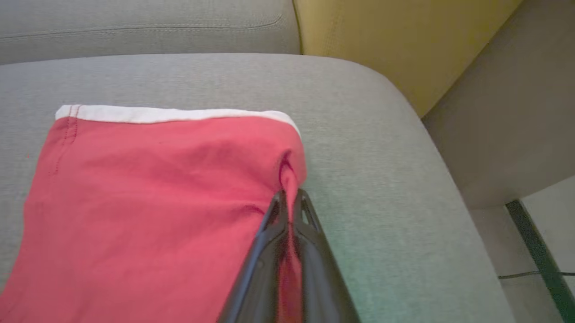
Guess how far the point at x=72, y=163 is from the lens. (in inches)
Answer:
5.8 in.
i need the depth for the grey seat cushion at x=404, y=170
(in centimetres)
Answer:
Looks like 21.0 cm.
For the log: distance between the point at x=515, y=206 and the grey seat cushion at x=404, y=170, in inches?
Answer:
24.1 in or so.
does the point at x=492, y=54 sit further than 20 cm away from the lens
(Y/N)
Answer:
Y
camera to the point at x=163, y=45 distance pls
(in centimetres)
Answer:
I'd estimate 33.6 cm.
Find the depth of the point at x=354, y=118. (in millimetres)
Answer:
234 mm or so.
